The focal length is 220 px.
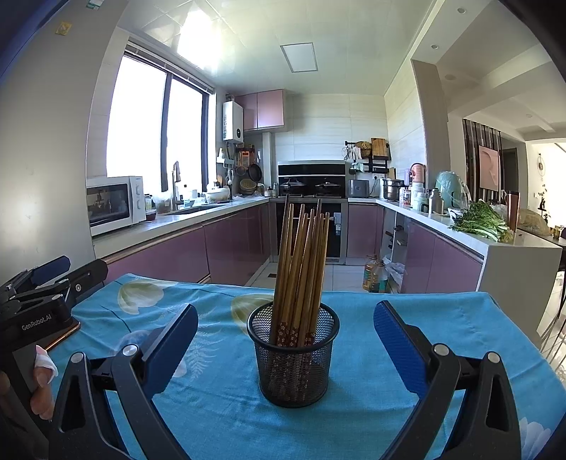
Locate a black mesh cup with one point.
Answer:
[294,357]

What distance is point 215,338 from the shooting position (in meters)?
0.31

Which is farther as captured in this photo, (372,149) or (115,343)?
(372,149)

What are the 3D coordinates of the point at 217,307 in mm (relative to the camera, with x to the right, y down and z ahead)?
(-128, 118, 385)

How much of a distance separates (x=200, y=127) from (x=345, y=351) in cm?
269.9

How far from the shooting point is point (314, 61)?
1.65m

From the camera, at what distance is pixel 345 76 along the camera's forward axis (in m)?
1.94

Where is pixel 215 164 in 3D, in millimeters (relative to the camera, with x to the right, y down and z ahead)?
(-813, -944, 2330)

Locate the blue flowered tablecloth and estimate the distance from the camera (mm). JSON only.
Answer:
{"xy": [442, 318], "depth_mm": 299}

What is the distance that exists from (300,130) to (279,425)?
3.14 metres

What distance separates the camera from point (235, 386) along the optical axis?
219 mm

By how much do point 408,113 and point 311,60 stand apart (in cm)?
112.7

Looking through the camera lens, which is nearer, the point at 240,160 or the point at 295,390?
the point at 295,390

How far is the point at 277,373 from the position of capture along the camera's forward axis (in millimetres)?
180

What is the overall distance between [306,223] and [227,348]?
212mm

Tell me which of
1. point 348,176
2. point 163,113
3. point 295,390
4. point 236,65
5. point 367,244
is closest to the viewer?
point 295,390

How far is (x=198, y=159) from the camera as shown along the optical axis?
224.5 centimetres

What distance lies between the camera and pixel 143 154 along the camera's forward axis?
4.541ft

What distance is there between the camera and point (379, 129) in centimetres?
249.8
